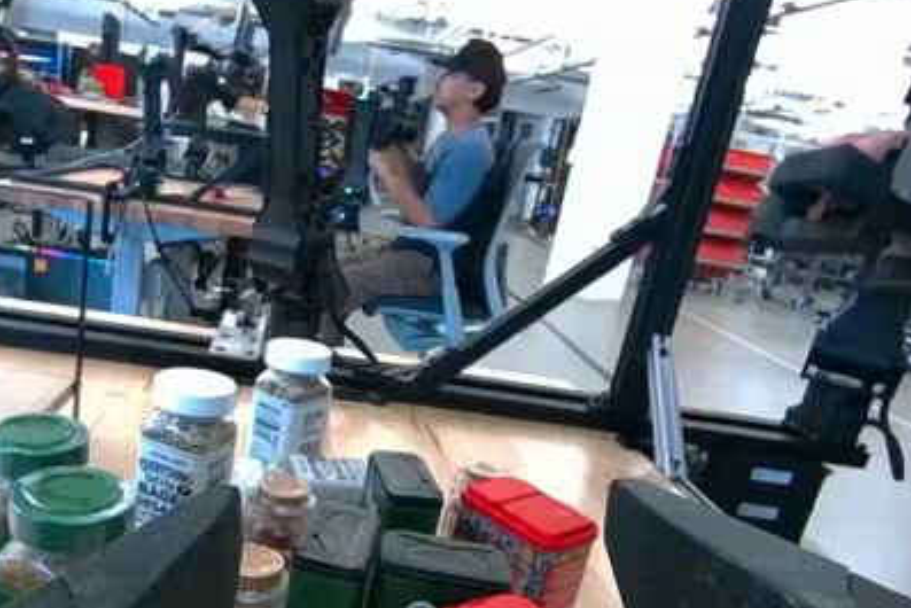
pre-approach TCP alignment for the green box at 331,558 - left 18 mm, down 116 mm
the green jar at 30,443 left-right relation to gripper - left
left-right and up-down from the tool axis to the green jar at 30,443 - left 139 mm, down 69 mm
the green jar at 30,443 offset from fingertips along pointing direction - 176 mm
